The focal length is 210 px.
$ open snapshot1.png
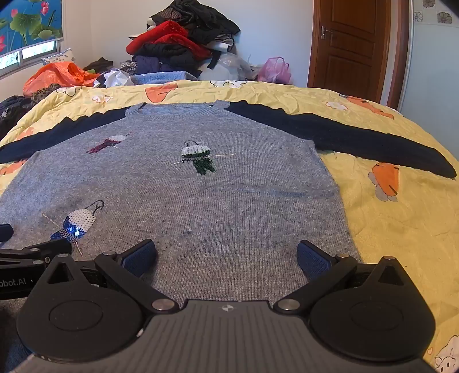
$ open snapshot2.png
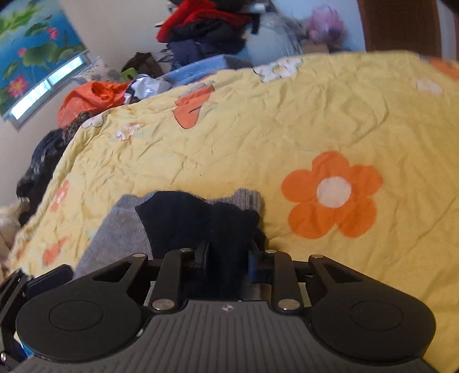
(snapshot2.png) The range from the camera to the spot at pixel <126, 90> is 68.0 cm.
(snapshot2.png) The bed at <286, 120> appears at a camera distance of 26.4 cm.
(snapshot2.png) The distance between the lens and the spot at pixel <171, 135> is 35.2 cm.
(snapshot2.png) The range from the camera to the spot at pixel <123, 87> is 77.4 cm.
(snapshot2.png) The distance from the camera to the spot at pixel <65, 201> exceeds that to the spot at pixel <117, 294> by 33.6 cm.
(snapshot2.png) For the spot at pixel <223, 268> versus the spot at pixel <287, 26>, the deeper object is the spot at pixel <287, 26>.
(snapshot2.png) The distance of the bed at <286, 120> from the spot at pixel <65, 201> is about 48.4 cm.
